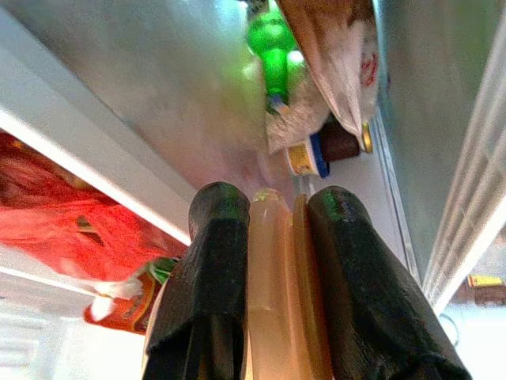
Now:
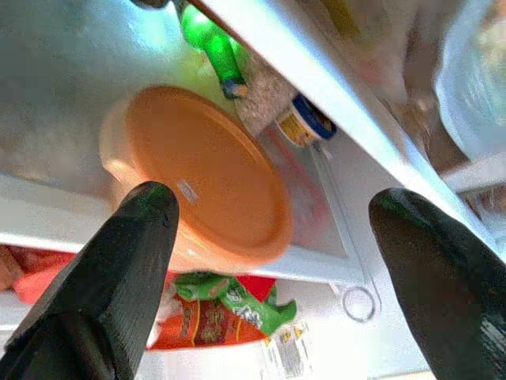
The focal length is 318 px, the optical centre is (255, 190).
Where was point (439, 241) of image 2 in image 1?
on the gripper
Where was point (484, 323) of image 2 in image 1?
on the gripper
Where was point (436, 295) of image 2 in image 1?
on the gripper
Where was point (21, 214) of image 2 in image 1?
[121, 175]
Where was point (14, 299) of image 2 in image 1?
out of view
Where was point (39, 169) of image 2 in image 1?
[130, 128]
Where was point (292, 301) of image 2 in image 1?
hidden
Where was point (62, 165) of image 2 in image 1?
[146, 130]
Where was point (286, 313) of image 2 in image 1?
hidden
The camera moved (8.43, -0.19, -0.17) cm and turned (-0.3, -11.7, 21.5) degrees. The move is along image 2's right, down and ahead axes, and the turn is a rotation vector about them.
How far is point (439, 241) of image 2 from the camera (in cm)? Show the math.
In image 1: it moves with the camera, so can't triangulate
Depth by eye ≈ 7.0 cm
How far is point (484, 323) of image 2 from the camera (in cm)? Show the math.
In image 1: it moves with the camera, so can't triangulate
Depth by eye ≈ 5.8 cm
